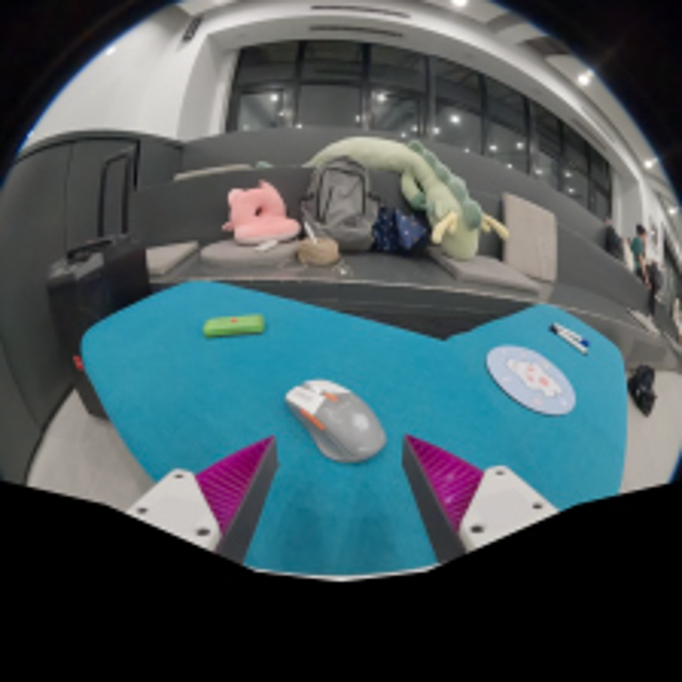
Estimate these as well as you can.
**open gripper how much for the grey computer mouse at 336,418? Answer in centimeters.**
around 6.0 cm

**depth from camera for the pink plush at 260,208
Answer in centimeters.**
around 107.2 cm

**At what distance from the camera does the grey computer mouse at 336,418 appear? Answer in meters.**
around 0.257 m

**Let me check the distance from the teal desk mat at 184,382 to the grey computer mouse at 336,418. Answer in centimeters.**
around 22.9 cm

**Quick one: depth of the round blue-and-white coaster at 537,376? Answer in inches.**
around 14.8 in

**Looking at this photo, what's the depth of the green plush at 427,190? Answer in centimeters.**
around 102.1 cm

